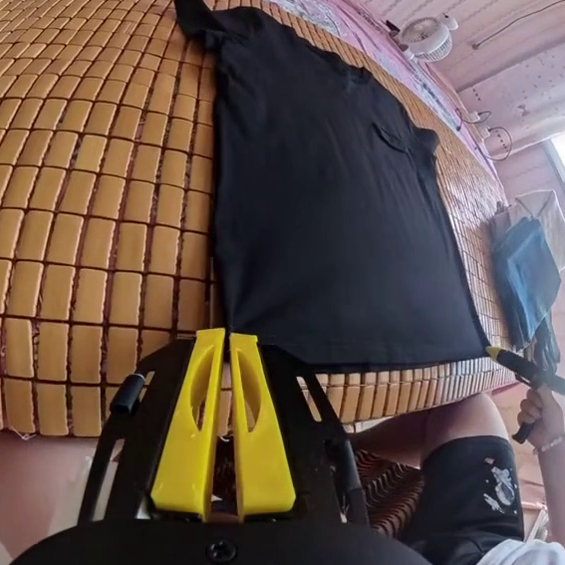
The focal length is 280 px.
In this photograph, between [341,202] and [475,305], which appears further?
[475,305]

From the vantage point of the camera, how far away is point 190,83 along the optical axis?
0.270 meters

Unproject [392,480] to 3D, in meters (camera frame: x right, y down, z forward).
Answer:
(0.204, 0.322, 0.387)

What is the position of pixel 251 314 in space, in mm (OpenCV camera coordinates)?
(-25, 25, 225)

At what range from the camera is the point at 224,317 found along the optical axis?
8.33 inches

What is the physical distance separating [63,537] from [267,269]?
0.228m

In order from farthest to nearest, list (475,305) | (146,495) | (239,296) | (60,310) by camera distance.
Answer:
(475,305), (239,296), (60,310), (146,495)

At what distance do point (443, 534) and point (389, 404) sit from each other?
0.723 ft

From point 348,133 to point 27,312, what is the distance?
1.487ft

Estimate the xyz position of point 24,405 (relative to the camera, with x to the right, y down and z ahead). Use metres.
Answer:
(-0.170, 0.076, 0.121)

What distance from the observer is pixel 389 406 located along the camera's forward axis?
1.012 feet

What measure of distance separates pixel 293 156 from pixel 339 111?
7.43 inches

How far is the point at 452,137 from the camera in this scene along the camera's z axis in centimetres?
86.8

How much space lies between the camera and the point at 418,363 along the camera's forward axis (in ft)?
1.142

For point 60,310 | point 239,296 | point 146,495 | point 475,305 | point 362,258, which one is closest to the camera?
point 146,495

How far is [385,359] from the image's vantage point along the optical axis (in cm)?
31.0

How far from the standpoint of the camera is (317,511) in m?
0.051

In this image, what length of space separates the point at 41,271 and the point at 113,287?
0.055m

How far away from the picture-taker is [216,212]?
23.2 centimetres

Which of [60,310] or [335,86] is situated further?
[335,86]

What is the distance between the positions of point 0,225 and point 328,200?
1.035 feet

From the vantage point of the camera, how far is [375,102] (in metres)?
0.518
